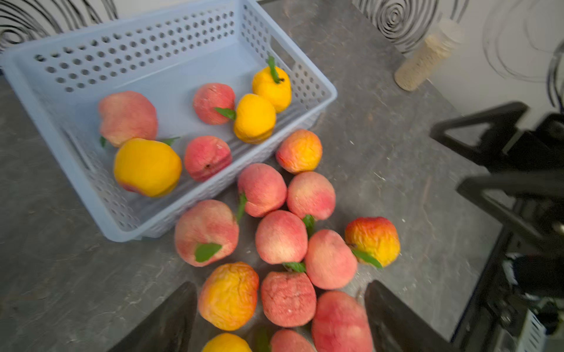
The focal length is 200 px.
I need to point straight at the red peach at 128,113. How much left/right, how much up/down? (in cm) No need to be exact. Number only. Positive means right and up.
(-19, +4)

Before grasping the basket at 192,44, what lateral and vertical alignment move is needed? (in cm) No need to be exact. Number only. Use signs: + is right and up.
(-16, +13)

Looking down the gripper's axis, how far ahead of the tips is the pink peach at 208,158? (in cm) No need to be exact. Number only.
18

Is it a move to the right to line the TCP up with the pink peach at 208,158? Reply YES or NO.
NO

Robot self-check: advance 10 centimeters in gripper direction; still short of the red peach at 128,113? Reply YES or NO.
YES

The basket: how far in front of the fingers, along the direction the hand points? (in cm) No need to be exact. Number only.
36

